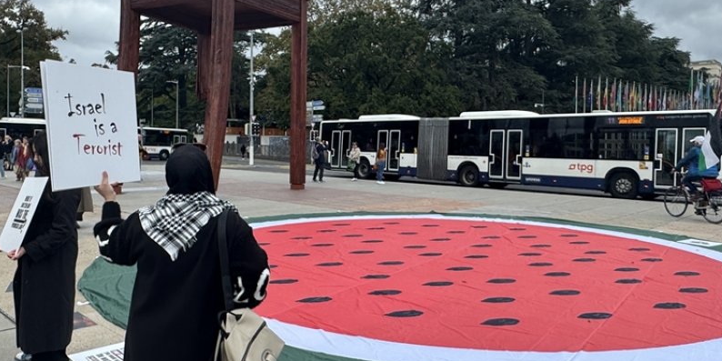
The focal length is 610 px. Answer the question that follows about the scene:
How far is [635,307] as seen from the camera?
5.71 m

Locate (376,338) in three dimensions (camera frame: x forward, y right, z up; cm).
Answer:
(471, 11, -120)

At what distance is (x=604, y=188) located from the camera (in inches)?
750

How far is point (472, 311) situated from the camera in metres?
5.51

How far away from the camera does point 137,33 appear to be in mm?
14522

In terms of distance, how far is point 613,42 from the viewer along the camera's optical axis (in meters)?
53.5

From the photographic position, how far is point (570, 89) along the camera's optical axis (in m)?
48.1

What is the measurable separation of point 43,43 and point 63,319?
59681mm

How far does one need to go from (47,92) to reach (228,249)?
1.45m

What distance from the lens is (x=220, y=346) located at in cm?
230

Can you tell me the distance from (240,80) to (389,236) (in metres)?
48.6

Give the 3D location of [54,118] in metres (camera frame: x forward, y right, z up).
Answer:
(3.07, -1.60, 0.32)

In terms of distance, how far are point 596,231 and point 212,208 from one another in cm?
939

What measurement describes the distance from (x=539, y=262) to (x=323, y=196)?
354 inches

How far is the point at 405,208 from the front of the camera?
13.9 meters

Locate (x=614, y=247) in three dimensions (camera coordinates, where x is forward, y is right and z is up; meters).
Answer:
(8.91, 3.59, -0.95)

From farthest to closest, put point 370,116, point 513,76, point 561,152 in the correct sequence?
point 513,76, point 370,116, point 561,152

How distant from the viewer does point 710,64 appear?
81.0 metres

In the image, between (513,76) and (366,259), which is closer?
(366,259)

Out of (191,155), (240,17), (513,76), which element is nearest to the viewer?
(191,155)

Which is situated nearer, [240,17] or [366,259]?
[366,259]

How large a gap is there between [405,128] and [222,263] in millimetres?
22810

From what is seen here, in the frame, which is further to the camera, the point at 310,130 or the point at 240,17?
the point at 310,130
